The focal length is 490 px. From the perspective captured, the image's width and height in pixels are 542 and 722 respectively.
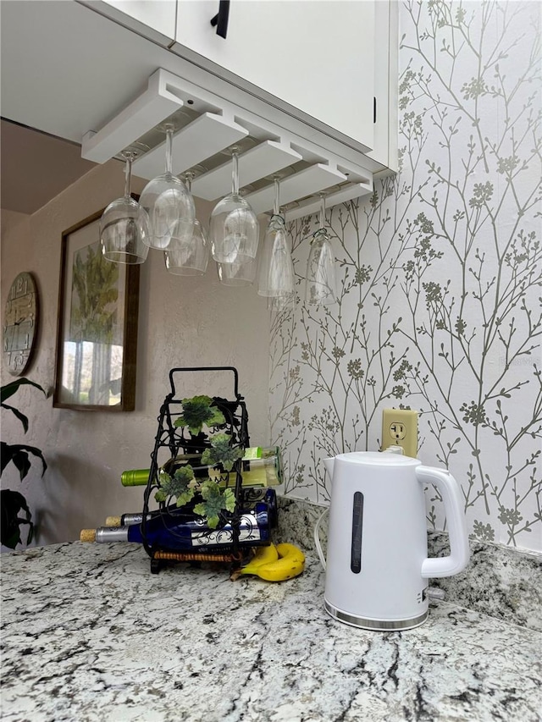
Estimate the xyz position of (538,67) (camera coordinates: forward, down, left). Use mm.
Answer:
(797, -474, -431)

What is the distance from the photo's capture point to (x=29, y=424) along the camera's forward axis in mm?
2605

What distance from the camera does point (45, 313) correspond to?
258cm

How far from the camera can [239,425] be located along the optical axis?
0.99 m

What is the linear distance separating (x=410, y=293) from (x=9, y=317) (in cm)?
276

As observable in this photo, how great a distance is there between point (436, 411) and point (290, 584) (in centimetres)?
40

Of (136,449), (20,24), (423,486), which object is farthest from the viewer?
(136,449)

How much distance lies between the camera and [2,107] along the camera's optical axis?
77cm

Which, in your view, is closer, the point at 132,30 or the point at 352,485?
the point at 132,30

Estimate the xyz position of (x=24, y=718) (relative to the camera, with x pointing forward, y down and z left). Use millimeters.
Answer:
(489, 354, 244)

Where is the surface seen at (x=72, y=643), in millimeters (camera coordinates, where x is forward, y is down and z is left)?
(638, 365, 256)

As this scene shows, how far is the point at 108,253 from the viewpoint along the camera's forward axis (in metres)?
0.79

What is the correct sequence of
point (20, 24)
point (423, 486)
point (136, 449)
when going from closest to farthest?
1. point (20, 24)
2. point (423, 486)
3. point (136, 449)

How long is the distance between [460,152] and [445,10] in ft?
0.95

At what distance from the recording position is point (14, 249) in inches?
119

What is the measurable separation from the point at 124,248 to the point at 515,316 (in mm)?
632

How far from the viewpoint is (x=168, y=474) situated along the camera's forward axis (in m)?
0.90

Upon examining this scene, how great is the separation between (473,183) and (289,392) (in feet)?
1.92

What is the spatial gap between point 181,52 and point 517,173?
1.81ft

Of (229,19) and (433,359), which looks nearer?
(229,19)

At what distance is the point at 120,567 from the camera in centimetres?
94

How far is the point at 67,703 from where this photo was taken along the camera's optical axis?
0.51m
